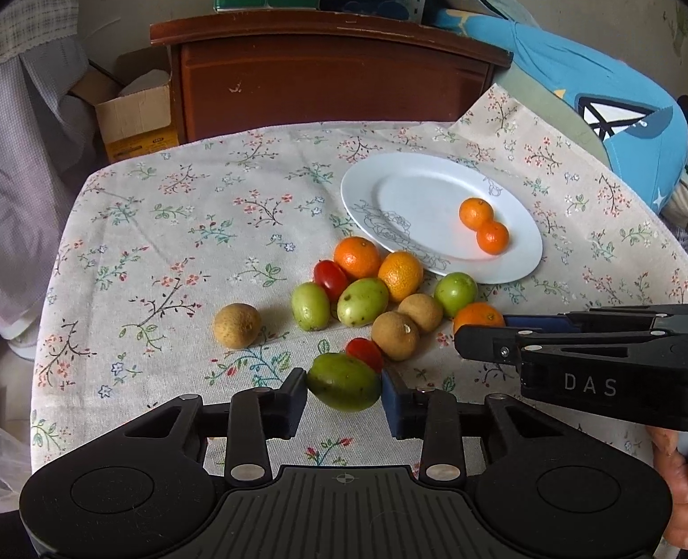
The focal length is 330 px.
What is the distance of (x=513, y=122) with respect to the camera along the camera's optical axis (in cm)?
42.0

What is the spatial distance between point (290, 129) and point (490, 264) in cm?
29.1

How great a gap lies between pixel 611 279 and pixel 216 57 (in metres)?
0.51

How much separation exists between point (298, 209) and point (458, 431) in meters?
0.25

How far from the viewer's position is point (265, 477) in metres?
0.06

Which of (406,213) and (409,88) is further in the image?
(409,88)

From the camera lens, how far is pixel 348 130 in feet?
1.35

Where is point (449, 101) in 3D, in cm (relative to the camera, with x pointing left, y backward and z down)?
(-16.1, -44.2, -27.6)

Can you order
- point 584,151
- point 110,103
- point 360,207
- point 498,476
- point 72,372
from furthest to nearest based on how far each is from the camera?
point 110,103, point 584,151, point 360,207, point 72,372, point 498,476

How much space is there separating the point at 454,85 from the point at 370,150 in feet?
0.64

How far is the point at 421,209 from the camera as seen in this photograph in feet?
1.03

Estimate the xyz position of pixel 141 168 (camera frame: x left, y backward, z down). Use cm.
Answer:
(23.2, -31.8, -13.0)

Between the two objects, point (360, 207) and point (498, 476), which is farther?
point (360, 207)

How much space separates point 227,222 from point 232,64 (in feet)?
0.66

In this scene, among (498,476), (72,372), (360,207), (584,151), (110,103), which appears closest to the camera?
(498,476)

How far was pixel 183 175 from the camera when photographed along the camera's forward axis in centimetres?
32.0

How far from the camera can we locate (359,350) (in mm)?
186

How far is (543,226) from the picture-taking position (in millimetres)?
342

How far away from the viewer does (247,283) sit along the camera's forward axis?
0.23 m

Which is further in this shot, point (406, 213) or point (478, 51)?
point (478, 51)

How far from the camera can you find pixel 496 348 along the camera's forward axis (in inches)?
5.81

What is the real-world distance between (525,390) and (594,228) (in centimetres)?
34.7

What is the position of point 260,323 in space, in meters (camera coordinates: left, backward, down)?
(0.049, -0.193, 0.026)
